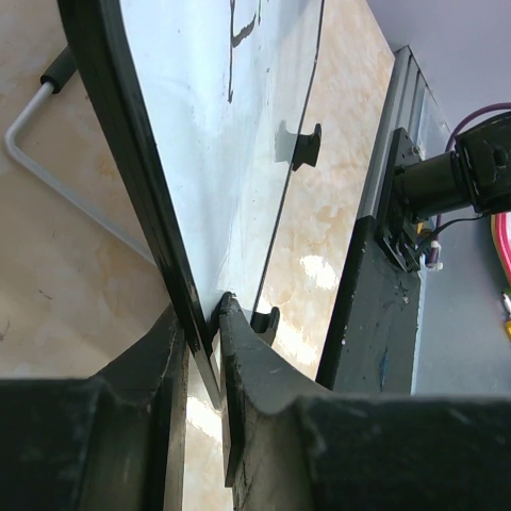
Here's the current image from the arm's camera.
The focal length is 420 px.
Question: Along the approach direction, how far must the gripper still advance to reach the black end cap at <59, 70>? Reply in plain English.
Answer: Looks like 4.3 inches.

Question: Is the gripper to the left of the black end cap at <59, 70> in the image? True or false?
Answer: false

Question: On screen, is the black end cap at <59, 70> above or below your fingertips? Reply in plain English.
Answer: The black end cap at <59, 70> appears above the fingertips in the image.

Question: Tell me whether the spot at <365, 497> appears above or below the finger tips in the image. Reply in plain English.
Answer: In the image, the spot at <365, 497> is below the finger tips.

